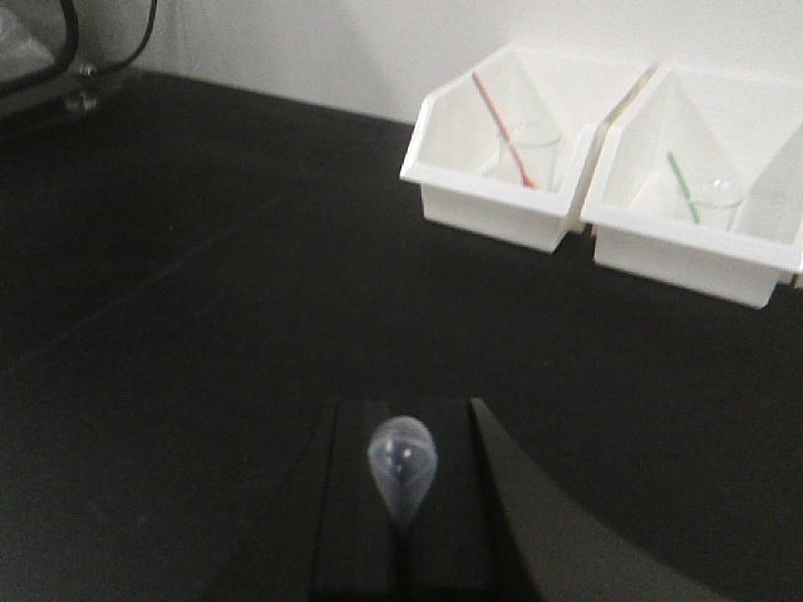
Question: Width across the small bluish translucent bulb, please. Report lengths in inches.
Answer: 0.4

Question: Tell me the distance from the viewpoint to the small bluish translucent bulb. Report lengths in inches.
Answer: 3.7

